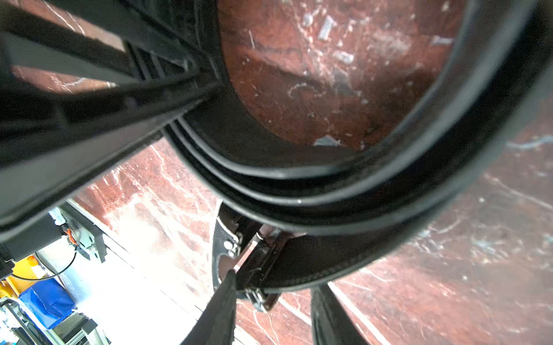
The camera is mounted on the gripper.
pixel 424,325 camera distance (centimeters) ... 10.7
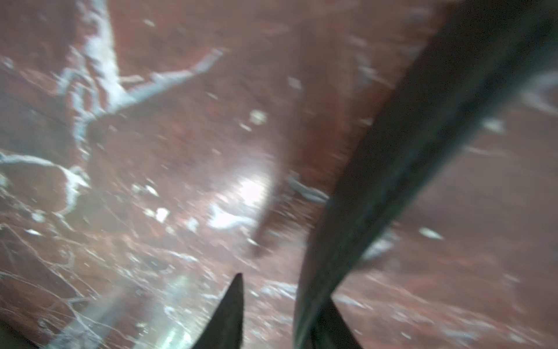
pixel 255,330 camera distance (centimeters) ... 14.2
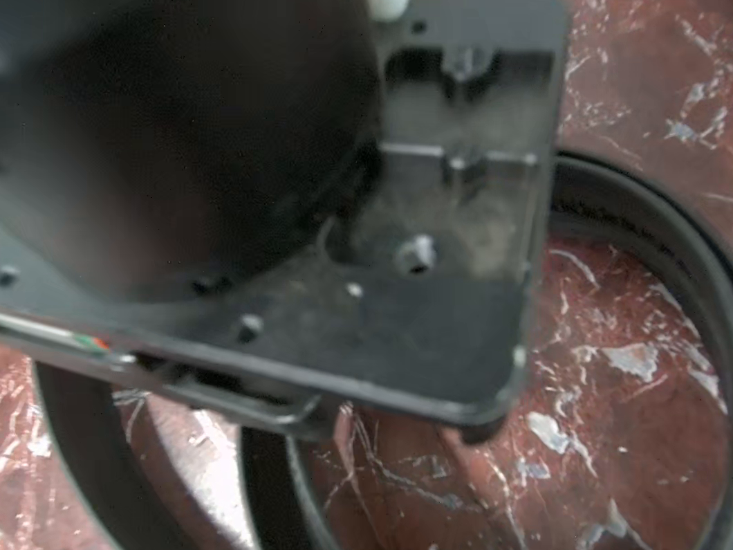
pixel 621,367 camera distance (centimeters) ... 14.2
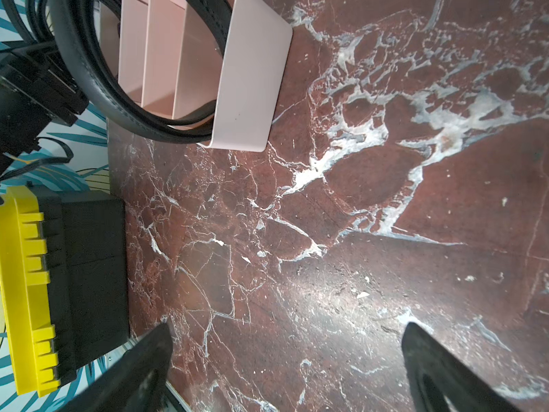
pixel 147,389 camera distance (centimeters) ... 8.5
